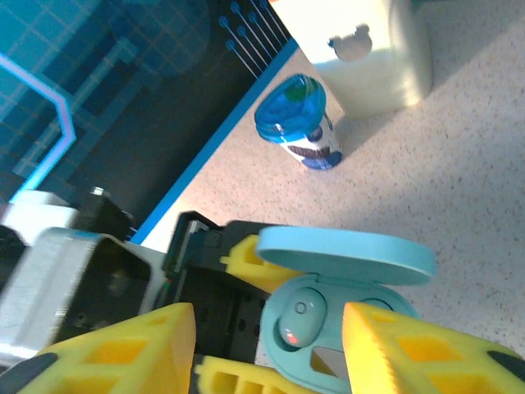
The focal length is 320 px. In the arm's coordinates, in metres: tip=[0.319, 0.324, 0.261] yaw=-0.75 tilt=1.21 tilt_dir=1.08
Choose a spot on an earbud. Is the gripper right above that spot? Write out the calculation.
Earbud: at (303, 316)
Where the gripper would land: (318, 343)
Gap right in the image ≈ -0.003 m
Gap up in the image ≈ 0.009 m
Image right, in the arm's axes = (cos(yaw), sin(yaw)) = (cos(-0.75), sin(-0.75)) = (0.732, -0.682)
Image up, in the arm's axes = (-sin(yaw), cos(yaw)) = (0.682, 0.732)
Move = gap right · image right + gap up · image up = -0.003 · (0.732, -0.682) + 0.009 · (0.682, 0.732) = (0.004, 0.009) m
Target = tip + move = (0.319, 0.324) + (0.004, 0.009) = (0.323, 0.333) m
Length of the move = √(0.004² + 0.009²) = 0.010 m
Lined up (within 0.02 m)? 0.010 < 0.02, so yes
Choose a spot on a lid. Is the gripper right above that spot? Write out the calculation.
Lid: at (356, 256)
Where the gripper would land: (318, 343)
Gap right in the image ≈ 0.029 m
Gap up in the image ≈ 0.013 m
Image right, in the arm's axes = (cos(yaw), sin(yaw)) = (cos(-0.75), sin(-0.75)) = (0.732, -0.682)
Image up, in the arm's axes = (-sin(yaw), cos(yaw)) = (0.682, 0.732)
Move = gap right · image right + gap up · image up = 0.029 · (0.732, -0.682) + 0.013 · (0.682, 0.732) = (0.030, -0.010) m
Target = tip + move = (0.319, 0.324) + (0.030, -0.010) = (0.349, 0.314) m
Length of the move = √(0.030² + (-0.010)²) = 0.032 m
Lined up (within 0.02 m)? 0.032 ≥ 0.02, so no
